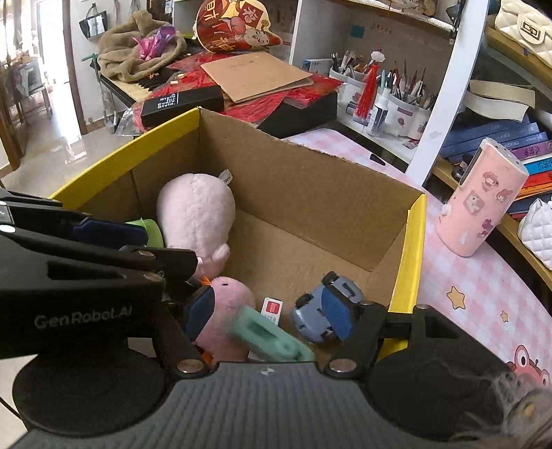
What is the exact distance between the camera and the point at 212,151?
27.7 cm

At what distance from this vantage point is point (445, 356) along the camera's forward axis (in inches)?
2.06

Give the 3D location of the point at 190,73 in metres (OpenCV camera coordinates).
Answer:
(-0.218, -0.395, 0.568)

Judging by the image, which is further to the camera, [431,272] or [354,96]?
[354,96]

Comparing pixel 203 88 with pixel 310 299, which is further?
pixel 203 88

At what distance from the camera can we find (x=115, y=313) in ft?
0.204

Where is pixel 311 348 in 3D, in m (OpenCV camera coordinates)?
(0.033, 0.110, 0.211)

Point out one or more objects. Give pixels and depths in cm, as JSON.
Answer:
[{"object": "green clip", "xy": [272, 337], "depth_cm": 17.0}, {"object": "toy car", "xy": [311, 316], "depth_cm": 19.2}]

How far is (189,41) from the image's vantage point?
84.9 cm

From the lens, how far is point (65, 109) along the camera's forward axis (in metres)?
1.667

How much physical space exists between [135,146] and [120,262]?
15.7cm

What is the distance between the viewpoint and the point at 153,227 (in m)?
0.203

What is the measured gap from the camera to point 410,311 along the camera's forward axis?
0.119 m

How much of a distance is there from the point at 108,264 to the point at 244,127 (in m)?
0.202

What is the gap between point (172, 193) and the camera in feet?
0.731

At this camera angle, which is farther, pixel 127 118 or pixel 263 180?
pixel 127 118

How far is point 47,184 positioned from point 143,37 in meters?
1.428
